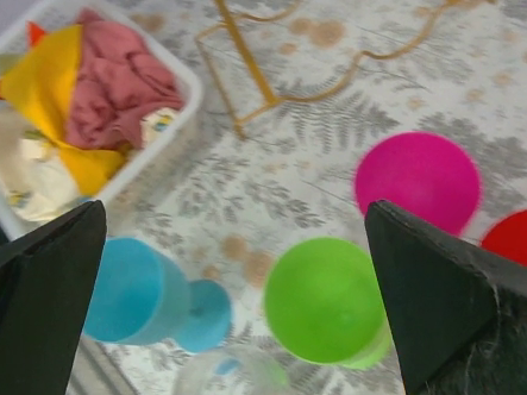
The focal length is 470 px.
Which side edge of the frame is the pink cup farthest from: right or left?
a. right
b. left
b
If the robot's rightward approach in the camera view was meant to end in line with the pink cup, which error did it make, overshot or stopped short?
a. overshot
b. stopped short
b
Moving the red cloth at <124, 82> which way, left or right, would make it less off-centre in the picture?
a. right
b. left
a
